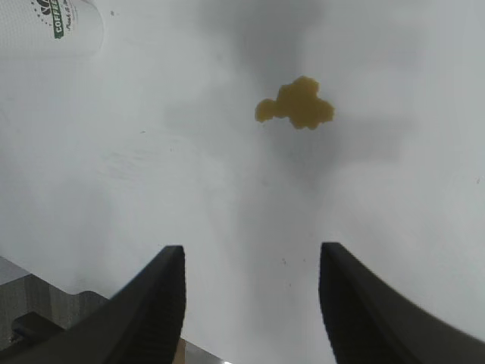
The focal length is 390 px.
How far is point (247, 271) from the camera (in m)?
0.340
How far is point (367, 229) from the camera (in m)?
0.286
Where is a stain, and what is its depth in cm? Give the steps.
Position in the image: (297, 102)
Endpoints: (281, 87), (303, 128)
Span in the image = √((303 - 281)² + (128 - 87)²) = 47 px
True span ≈ 3.8 cm
Depth = focal length · true span / span in the image = 390 · 3.8 / 47 = 31.5 cm
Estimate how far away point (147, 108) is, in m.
0.380
